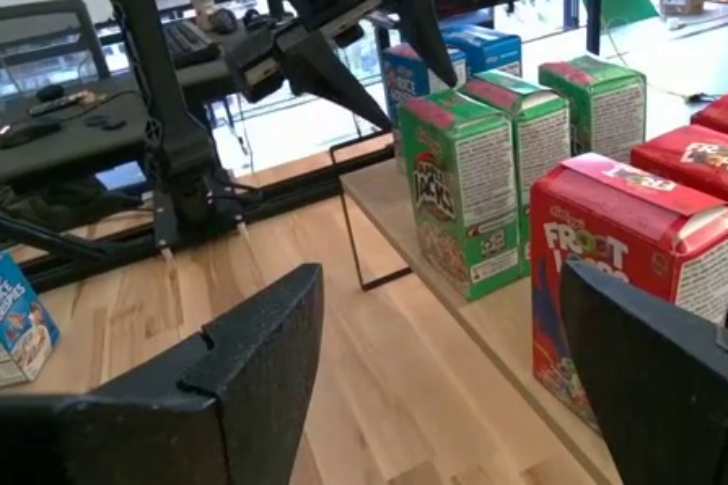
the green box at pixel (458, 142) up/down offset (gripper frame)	Down: 2 cm.
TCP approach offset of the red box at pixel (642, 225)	8 cm.
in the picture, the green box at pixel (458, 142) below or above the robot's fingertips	Above.
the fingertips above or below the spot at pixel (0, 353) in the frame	Above.
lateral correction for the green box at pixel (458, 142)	Right.
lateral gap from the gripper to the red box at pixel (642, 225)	Right: 8 cm.
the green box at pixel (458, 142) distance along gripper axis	19 cm.
